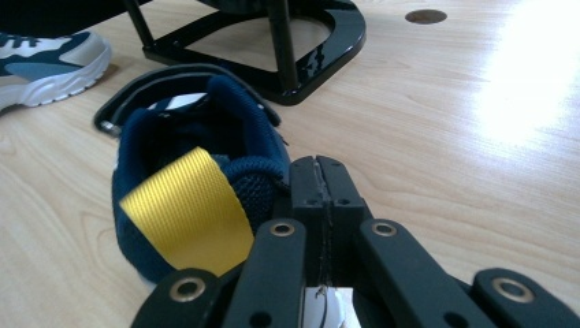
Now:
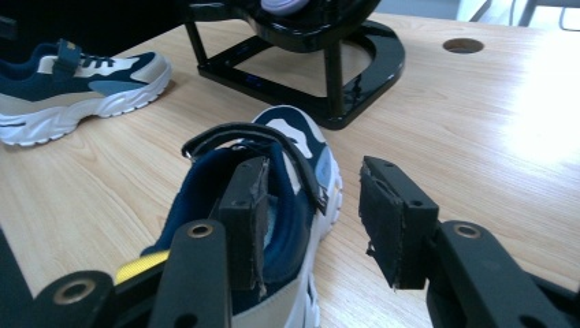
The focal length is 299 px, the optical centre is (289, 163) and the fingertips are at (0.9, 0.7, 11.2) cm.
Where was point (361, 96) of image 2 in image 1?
[318, 69]
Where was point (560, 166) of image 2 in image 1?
[531, 130]
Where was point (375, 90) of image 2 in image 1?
[332, 63]
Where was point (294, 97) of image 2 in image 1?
[246, 74]
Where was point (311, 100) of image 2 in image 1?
[264, 75]
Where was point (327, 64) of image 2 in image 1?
[273, 28]
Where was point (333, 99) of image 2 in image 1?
[284, 70]
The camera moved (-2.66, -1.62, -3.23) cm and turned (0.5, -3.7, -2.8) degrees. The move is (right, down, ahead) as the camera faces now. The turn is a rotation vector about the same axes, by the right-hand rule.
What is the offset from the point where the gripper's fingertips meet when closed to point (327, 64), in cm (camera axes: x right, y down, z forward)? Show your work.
In image 1: (273, 28)
Lens distortion: small
Corrected for the turn = (273, 28) rotated by (-0.5, 3.7, 2.8) degrees = (299, 31)
Shift in y = 31 - 64 = -33 px
Pixels from centre = 31 - 163 = -132 px
Depth = (focal length · move down - pixels from centre · move ahead) / shift = (299 · (-1.62) - (-132) · (-3.23)) / (-33) = (-484.38 - 426.36) / (-33) = -910.74 / (-33) = 27.6 cm
Right of the camera = (x - centre x) · depth / focal length = (327 - 289) · 27.6 / 299 = 3.5 cm
Down from the camera = (y - centre y) · depth / focal length = (64 - 163) · 27.6 / 299 = -9.1 cm
From the fingertips = (right, down, depth) - fingertips = (3.5, -9.1, 27.6) - (0.9, 0.7, 11.2) = (2.6, -9.8, 16.4) cm
Is that point where the fingertips would close? no
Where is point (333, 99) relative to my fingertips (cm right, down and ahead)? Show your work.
In image 1: (284, 70)
Lens distortion: small
Corrected for the turn = (284, 70) rotated by (-0.5, 3.7, 2.8) degrees = (308, 73)
Shift in y = 73 - 99 = -26 px
Pixels from centre = 73 - 163 = -90 px
Depth = (focal length · move down - pixels from centre · move ahead) / shift = (299 · (-1.62) - (-90) · (-3.23)) / (-26) = (-484.38 - 290.7) / (-26) = -775.08 / (-26) = 29.8 cm
Right of the camera = (x - centre x) · depth / focal length = (333 - 289) · 29.8 / 299 = 4.4 cm
Down from the camera = (y - centre y) · depth / focal length = (99 - 163) · 29.8 / 299 = -6.4 cm
From the fingertips = (right, down, depth) - fingertips = (4.4, -6.4, 29.8) - (0.9, 0.7, 11.2) = (3.5, -7.1, 18.6) cm
Is that point where the fingertips would close? no
